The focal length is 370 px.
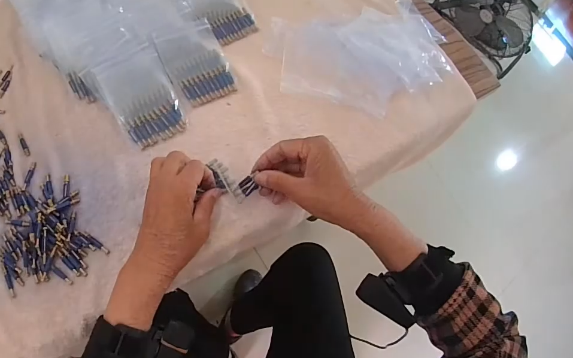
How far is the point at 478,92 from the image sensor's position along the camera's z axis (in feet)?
1.84

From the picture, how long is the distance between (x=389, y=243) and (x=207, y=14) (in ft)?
1.27

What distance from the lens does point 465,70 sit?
0.58 meters

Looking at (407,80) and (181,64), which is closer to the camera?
(181,64)

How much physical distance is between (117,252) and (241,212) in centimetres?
13.9

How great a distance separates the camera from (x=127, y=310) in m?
0.29

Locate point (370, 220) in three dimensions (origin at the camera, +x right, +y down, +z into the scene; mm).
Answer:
(80, 36, 338)

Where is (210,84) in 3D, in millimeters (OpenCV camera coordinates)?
(-90, -122, 450)

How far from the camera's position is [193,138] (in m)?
0.42

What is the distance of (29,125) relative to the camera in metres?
0.39

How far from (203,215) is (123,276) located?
98mm

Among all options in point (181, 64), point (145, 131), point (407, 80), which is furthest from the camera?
point (407, 80)

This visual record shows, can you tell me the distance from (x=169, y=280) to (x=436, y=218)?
4.160 ft

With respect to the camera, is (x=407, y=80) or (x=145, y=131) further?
(x=407, y=80)

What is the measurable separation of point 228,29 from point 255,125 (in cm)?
16.4

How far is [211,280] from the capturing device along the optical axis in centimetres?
107.4

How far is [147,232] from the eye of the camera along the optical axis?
1.061ft

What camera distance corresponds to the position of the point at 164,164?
0.36m

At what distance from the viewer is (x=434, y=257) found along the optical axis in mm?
339

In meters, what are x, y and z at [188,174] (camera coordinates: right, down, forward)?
(-0.094, -0.006, 0.348)

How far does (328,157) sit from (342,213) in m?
0.05

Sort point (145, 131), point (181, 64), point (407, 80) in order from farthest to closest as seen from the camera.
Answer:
point (407, 80), point (181, 64), point (145, 131)
